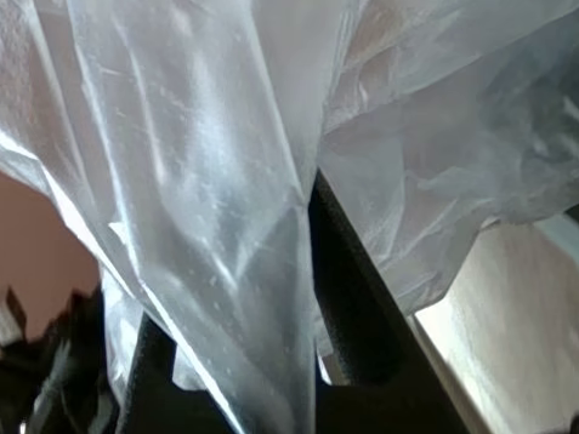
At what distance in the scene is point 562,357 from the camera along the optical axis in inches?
43.82

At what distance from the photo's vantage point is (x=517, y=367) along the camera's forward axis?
128.8 cm

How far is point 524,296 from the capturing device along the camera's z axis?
3.803ft

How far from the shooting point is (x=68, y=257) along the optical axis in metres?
0.96

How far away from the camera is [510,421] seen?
143.5cm

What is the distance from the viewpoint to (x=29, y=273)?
0.96 m
